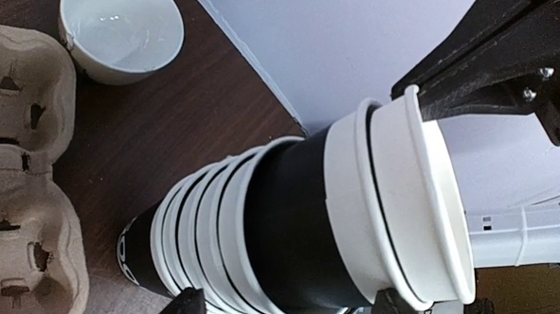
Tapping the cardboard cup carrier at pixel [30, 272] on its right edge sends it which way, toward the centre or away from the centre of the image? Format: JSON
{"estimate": "away from the centre"}
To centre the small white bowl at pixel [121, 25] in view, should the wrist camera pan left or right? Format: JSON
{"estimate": "left"}
